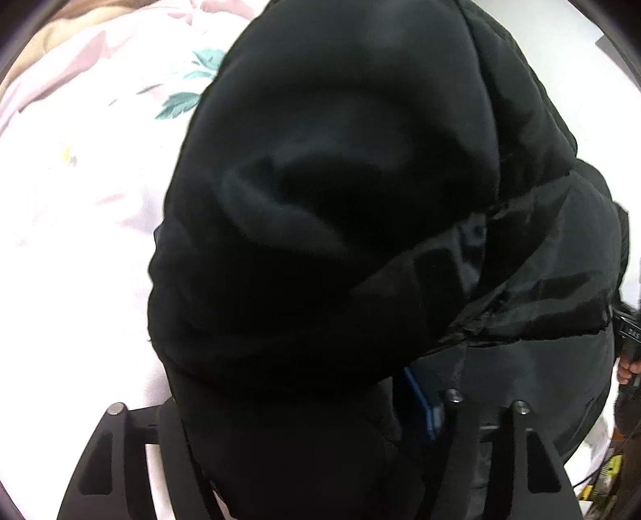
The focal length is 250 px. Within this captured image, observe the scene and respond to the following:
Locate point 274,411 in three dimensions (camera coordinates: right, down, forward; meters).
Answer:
(-0.013, 0.042, 0.061)

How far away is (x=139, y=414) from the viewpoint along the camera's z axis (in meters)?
0.066

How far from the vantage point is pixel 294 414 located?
0.200ft

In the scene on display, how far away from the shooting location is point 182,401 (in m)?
0.064

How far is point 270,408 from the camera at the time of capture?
0.062 m

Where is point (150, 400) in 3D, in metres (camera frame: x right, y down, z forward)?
(-0.087, 0.069, 0.093)

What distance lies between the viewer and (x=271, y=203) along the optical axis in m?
0.043

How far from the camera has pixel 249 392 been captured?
62mm

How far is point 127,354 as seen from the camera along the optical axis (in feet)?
0.315

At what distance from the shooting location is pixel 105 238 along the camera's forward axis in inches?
4.11

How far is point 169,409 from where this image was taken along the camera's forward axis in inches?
2.59

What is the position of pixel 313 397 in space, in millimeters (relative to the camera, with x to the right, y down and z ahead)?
(-2, 39, 64)

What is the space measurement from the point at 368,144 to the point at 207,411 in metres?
0.080

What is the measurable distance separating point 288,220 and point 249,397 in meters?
0.052

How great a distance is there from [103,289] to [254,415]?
4.30 inches
